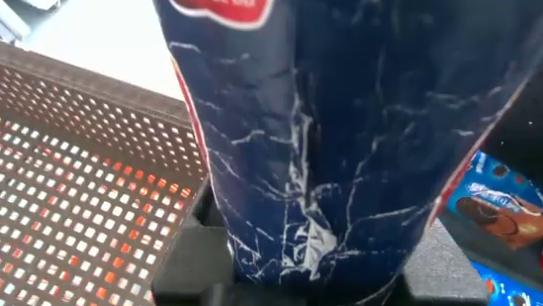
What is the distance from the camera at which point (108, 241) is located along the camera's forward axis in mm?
251

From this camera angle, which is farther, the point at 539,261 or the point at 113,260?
the point at 539,261

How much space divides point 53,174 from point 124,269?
10.6cm

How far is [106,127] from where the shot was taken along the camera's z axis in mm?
247

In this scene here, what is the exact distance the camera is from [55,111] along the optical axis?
25.5 cm

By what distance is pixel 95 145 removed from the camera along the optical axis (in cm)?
27.3

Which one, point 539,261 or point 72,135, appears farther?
point 539,261

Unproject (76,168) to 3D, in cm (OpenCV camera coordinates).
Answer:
(-16.5, 1.3, 27.5)

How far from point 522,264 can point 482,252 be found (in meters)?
0.056

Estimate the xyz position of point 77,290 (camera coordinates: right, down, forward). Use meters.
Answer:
(-0.142, 0.101, 0.238)

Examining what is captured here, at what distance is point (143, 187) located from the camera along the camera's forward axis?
0.874 ft

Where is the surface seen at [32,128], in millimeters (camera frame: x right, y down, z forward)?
(-214, -22, 289)

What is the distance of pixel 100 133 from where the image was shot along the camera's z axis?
0.259 metres

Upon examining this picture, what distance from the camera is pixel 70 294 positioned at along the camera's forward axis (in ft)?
0.779

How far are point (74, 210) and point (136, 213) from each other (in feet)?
0.172

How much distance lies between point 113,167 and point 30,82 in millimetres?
87

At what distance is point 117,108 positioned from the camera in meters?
0.224

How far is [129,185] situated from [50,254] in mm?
75

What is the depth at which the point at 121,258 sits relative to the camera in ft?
0.805

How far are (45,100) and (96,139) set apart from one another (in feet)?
0.149
